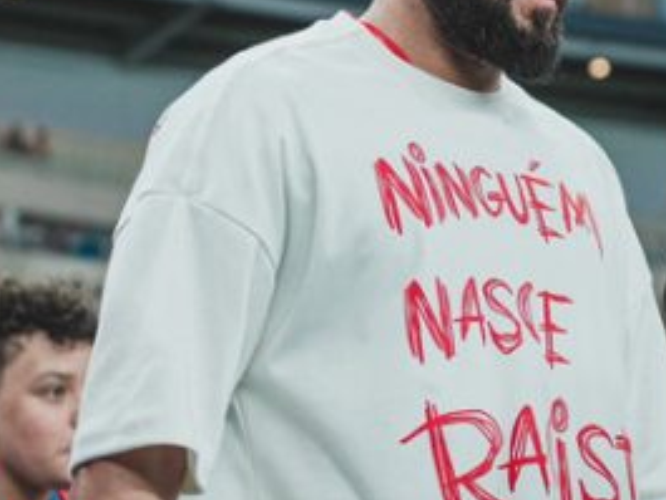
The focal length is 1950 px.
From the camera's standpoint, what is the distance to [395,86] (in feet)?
8.58

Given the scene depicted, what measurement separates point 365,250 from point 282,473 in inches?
11.8

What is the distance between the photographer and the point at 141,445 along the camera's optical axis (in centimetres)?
228

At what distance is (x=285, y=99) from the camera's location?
2.51 metres

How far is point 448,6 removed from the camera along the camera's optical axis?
2695mm

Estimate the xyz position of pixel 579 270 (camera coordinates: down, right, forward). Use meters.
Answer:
(0.03, 0.32, 2.59)

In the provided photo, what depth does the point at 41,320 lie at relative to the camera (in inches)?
174

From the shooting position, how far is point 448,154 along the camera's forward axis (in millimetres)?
2566

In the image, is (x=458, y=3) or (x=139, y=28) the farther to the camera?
(x=139, y=28)

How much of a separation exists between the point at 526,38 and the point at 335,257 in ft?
1.53

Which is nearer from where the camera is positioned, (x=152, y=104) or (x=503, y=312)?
(x=503, y=312)

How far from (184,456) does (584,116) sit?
2596 cm

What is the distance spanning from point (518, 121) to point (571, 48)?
78.5 feet

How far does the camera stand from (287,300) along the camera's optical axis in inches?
96.4

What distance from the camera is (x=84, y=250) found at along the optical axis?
2300 centimetres

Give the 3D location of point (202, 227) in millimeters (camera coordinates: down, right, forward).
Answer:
(-28, -162, 2411)

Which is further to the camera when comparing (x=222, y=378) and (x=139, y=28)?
(x=139, y=28)

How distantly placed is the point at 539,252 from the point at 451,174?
152mm

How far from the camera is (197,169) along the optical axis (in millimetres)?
2446

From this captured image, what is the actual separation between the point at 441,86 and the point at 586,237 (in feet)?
0.93

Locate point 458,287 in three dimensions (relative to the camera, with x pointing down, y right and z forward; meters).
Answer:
(0.05, 0.16, 2.45)
